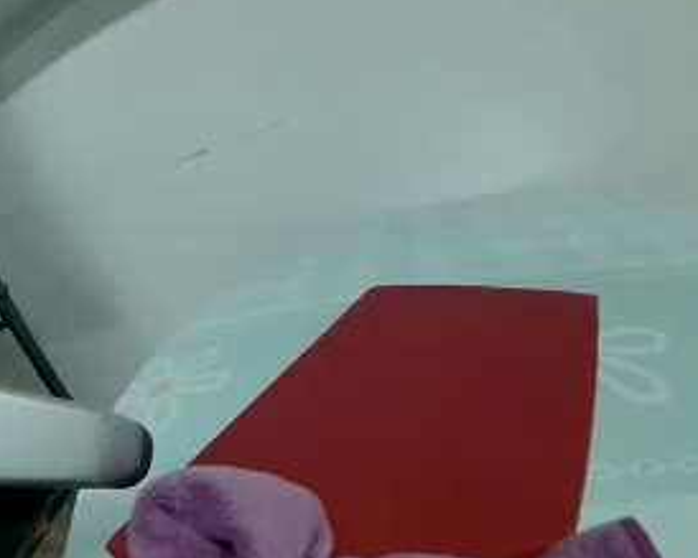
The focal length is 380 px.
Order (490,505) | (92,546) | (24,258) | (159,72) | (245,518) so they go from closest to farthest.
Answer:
(245,518), (490,505), (92,546), (159,72), (24,258)

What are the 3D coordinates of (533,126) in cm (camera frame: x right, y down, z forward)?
(36.2, -30.3, 77.1)

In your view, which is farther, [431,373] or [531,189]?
[531,189]

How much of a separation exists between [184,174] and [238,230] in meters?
0.166

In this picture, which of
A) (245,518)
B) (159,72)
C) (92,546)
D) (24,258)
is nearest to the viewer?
(245,518)

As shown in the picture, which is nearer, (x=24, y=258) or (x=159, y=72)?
(x=159, y=72)

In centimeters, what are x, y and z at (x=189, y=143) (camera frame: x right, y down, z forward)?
(-31.2, -29.4, 76.6)

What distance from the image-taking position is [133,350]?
0.921m

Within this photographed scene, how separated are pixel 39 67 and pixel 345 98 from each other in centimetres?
66.9

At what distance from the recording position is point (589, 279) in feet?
1.259

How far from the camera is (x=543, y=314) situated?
0.239 m

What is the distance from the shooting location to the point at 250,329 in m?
0.431

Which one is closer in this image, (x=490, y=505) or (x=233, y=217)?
(x=490, y=505)

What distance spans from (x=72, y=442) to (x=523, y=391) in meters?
0.191

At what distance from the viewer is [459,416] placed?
17.1 centimetres

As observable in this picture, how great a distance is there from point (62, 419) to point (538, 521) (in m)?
0.161

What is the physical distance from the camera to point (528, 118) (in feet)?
2.515

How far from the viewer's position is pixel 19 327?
1.846 ft

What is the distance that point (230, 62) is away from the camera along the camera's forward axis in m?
0.719

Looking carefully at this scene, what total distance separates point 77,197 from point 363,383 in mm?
900

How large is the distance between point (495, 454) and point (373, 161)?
70.9 cm

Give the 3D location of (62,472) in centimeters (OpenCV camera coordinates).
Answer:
(-8.0, 5.2, 7.9)

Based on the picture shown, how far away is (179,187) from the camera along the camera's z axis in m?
0.792
